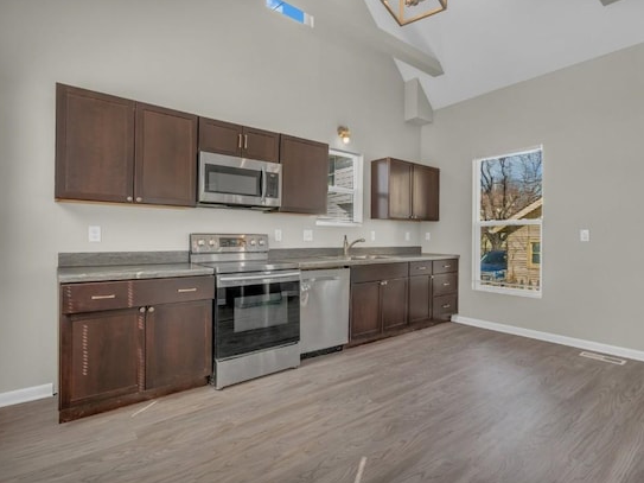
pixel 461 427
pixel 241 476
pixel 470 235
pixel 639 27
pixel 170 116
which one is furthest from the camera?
pixel 470 235

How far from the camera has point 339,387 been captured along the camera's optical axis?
9.25ft

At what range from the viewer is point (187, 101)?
3.27 metres

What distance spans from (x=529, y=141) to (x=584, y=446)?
3401 millimetres

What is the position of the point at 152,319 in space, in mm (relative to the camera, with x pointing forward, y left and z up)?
(2527, 1170, -540)

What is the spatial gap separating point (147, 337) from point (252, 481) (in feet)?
4.09

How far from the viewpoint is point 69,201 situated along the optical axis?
265cm

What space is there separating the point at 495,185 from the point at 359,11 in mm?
2787

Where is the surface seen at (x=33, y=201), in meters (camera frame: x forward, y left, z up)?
(2.61, 2.05, 0.29)

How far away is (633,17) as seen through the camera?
11.0ft

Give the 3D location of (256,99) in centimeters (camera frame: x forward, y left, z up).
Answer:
(371, 67, 146)

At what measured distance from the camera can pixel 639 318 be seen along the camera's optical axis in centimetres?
346

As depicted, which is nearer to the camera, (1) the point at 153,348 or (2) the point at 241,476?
(2) the point at 241,476

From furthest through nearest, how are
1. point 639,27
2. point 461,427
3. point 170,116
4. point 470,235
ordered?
point 470,235
point 639,27
point 170,116
point 461,427

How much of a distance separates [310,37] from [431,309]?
11.7 ft

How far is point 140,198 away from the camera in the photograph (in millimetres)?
2763

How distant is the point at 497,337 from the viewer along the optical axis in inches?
166

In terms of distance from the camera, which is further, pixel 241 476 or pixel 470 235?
pixel 470 235

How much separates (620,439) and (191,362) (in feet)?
9.11

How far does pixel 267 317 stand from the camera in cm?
305

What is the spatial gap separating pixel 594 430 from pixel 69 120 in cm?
390

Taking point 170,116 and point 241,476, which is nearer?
point 241,476

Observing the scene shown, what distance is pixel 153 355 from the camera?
254 centimetres
